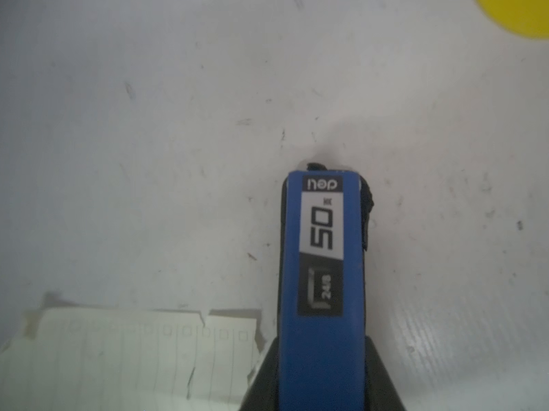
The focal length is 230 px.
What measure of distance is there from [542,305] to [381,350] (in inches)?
2.95

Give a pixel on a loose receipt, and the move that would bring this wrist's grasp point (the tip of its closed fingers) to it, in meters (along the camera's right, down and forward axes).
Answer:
[119, 356], offset (-0.098, 0.019, 0.038)

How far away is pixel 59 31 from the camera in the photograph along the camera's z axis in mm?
158

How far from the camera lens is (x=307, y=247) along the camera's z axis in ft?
0.245

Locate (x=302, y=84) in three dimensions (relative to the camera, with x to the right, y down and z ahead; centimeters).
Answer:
(1.6, -5.9, 12.1)

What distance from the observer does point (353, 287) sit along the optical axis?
6.9cm

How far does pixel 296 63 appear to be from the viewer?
0.122 m

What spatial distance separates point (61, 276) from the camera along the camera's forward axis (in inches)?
5.57

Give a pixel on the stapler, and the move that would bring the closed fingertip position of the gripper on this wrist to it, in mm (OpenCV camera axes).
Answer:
(322, 249), offset (-3, -40, -17)

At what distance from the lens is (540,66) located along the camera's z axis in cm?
9.3

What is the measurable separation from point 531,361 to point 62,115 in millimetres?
267

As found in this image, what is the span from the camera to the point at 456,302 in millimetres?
93

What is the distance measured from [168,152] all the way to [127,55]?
59mm

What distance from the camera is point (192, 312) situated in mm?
122

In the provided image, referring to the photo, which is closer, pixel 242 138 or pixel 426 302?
pixel 426 302

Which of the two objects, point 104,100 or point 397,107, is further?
point 104,100

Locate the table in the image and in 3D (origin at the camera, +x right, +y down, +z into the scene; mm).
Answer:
(144,142), at (-70, -32, 139)

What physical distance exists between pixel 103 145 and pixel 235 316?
0.377 ft

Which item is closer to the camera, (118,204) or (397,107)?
(397,107)

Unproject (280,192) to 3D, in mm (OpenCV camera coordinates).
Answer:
(4, -6, 118)
